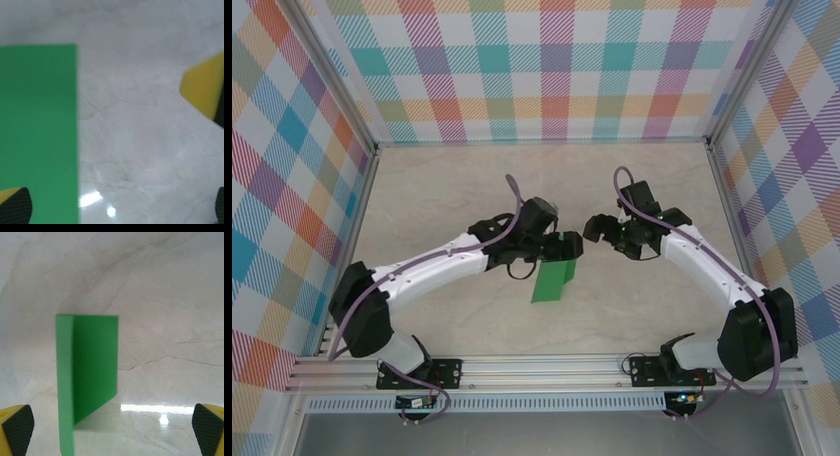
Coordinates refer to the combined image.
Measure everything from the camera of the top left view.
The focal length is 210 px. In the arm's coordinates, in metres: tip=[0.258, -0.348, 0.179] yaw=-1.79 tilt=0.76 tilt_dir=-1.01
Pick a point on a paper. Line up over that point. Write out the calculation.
Paper: pixel (29, 134)
Where the gripper would land: (38, 158)
Gap right in the picture ≈ -0.008 m
Gap up in the picture ≈ 0.026 m
Picture right, in the arm's axes = (cos(yaw), sin(yaw)) = (cos(-1.79), sin(-1.79)) = (-0.217, -0.976)
Picture up, in the arm's axes = (-sin(yaw), cos(yaw)) = (0.976, -0.217)
Move = gap right × picture right + gap up × picture up = -0.008 × (-0.217, -0.976) + 0.026 × (0.976, -0.217) = (0.027, 0.002) m
Goal = tip + move = (0.258, -0.348) + (0.027, 0.002) = (0.285, -0.346) m
Distance to move = √(0.027² + 0.002²) = 0.027 m
Lined up before moving (within 0.02 m)? 0.027 ≥ 0.02, so no
